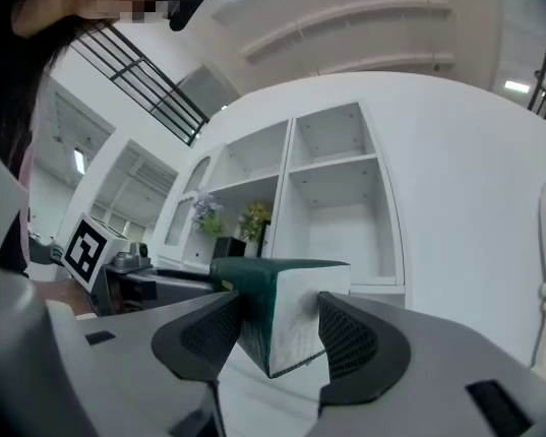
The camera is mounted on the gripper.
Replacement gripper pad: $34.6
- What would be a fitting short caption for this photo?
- Gripper in front of white shelves
- How much further away from here is the spot at pixel (411, 104) than the spot at pixel (224, 313)?
- around 49.0 cm
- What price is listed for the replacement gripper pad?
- The replacement gripper pad is listed at $34.6.
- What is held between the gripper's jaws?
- A dark green and white box
- please estimate depth for the spot at pixel (408, 261)
- around 22.4 cm
- what's the gap in depth from the spot at pixel (306, 186) to the spot at pixel (321, 97)
- around 52.8 cm
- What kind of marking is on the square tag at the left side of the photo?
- A black-and-white block pattern
- So how much further back is the spot at pixel (155, 219) than the spot at pixel (199, 164), then?
- around 376.0 cm
